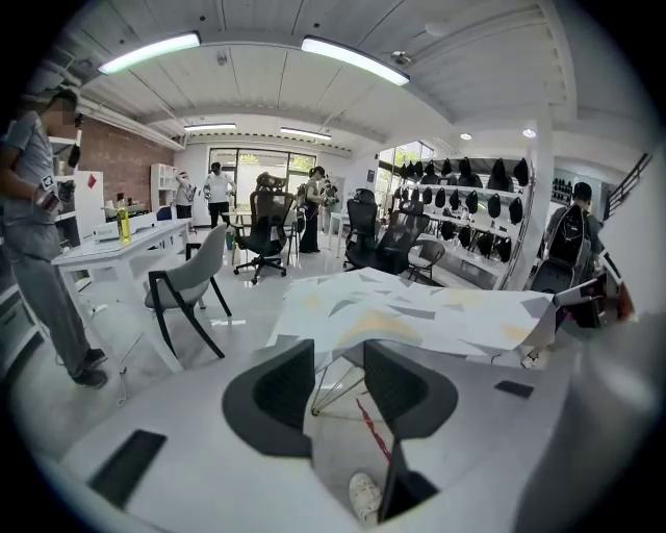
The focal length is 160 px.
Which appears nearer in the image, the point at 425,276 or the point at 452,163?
the point at 452,163

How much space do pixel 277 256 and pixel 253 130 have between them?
3899 millimetres

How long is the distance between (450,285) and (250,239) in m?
2.510

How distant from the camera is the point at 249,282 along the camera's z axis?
166.9cm

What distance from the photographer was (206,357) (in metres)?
0.750

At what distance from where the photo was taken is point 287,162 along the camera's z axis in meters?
4.489

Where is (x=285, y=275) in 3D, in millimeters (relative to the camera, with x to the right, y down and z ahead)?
(-652, 138, 1924)

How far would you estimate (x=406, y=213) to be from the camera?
161.5 centimetres

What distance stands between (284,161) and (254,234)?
14.242 feet

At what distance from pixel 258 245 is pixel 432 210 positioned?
8.411ft

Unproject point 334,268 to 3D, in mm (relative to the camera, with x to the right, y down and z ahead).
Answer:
(-42, 55, 2386)

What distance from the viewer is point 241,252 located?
98.39 inches

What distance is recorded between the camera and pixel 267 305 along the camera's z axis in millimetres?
1368

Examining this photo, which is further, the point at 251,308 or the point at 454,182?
the point at 454,182

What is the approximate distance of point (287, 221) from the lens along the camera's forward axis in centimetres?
224.4

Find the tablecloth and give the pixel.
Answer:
(416, 311)

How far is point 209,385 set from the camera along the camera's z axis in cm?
59.8

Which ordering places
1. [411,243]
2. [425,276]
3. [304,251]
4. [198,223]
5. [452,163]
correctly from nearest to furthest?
[411,243]
[452,163]
[425,276]
[304,251]
[198,223]
